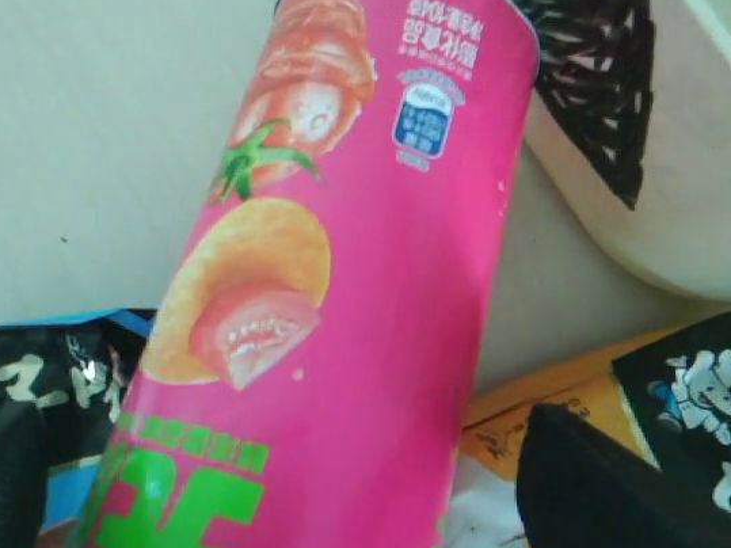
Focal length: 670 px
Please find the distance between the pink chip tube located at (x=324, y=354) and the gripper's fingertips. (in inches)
1.0in
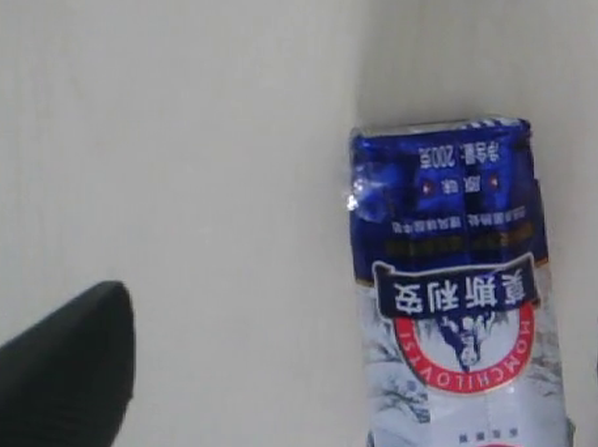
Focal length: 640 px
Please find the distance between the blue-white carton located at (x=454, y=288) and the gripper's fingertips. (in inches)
1.8in
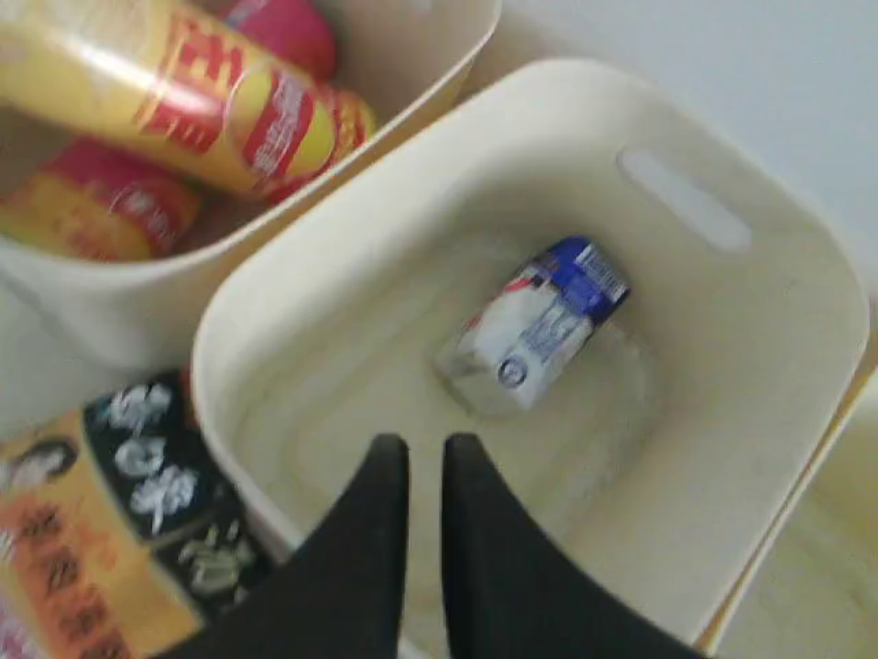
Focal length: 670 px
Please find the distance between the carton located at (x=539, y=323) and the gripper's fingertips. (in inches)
8.4in
